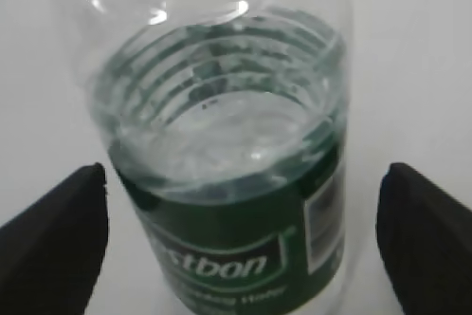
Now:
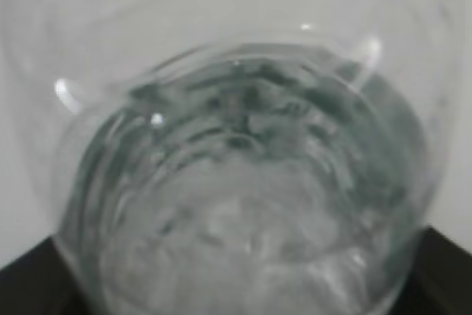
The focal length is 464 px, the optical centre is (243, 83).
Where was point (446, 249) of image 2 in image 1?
on the gripper
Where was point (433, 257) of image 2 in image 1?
on the gripper
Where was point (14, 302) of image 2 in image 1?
on the gripper
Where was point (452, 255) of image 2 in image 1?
on the gripper
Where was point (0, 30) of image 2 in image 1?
out of view
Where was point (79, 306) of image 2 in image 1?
on the gripper
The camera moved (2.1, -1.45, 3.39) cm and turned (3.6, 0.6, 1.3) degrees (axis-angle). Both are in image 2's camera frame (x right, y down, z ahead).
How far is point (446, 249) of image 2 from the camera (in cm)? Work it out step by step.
Match in image 1: it moves with the camera, so can't triangulate
Depth by eye: about 7.7 cm
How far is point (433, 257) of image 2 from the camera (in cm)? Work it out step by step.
Match in image 1: it moves with the camera, so can't triangulate
Depth by eye: about 7.5 cm
